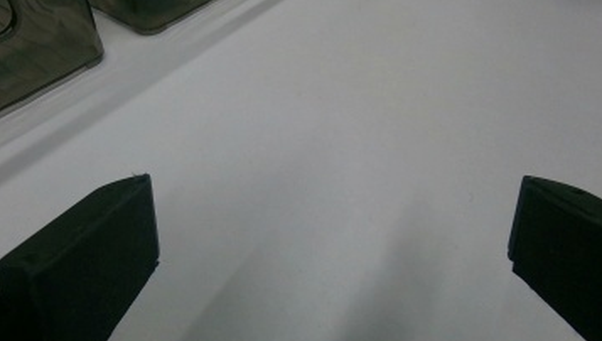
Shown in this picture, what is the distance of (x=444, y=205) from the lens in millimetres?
157

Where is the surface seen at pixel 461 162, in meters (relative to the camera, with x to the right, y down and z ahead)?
(0.076, -0.004, 0.173)

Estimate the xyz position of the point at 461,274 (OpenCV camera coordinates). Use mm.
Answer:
(60, 39, 138)

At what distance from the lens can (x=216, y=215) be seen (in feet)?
0.46

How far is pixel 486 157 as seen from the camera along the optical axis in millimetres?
177

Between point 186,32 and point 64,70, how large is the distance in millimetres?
68

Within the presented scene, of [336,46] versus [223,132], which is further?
[336,46]

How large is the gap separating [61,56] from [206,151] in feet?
0.27

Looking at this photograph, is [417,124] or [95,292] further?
[417,124]

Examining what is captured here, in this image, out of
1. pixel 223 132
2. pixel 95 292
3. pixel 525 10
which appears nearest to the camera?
pixel 95 292

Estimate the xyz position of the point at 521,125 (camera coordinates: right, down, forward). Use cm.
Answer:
(11.8, -2.4, 19.5)

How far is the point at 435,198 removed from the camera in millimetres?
159

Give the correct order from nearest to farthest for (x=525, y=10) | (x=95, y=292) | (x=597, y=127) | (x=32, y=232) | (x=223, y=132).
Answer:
(x=95, y=292) → (x=32, y=232) → (x=223, y=132) → (x=597, y=127) → (x=525, y=10)

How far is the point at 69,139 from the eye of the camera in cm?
15.5

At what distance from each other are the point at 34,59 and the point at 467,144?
203 mm

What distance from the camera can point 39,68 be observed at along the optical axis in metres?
0.16

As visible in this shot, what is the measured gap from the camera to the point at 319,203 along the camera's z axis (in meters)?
0.15

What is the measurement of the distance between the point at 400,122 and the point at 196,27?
0.429 ft

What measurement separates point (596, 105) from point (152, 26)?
26.0cm

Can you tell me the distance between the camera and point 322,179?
0.16 metres

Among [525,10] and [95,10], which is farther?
[525,10]

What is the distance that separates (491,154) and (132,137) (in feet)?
0.55

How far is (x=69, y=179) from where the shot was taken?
0.470ft
